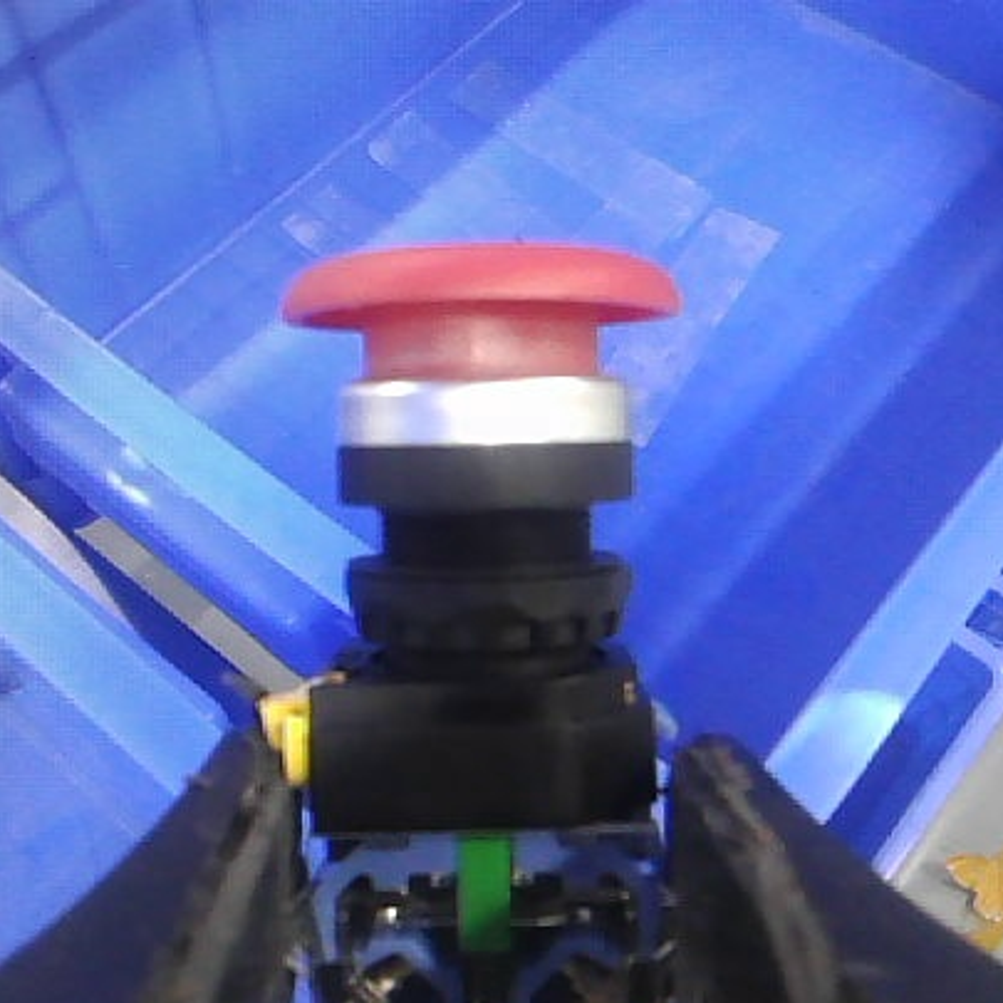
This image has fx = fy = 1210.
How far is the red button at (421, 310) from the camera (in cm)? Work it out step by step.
True size ~ 3.7 cm
Endpoints: (283, 310), (677, 310)
Size in pixels = 677 - 283 = 394 px
Distance = focal length * true size / size in pixels = 1210 * 3.7 / 394 = 11.4 cm
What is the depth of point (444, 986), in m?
0.111
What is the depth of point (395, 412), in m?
0.109
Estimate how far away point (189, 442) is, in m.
0.269
